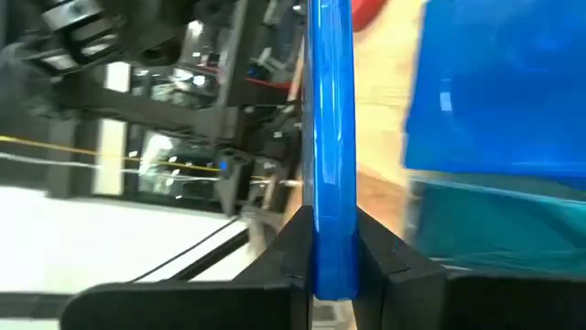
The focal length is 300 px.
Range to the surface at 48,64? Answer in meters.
0.35
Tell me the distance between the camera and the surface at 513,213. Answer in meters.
0.17
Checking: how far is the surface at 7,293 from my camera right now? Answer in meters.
2.34
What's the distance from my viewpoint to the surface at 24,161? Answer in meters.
2.78
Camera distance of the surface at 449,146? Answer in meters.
0.17
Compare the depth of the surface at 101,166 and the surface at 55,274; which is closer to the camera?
surface at 55,274
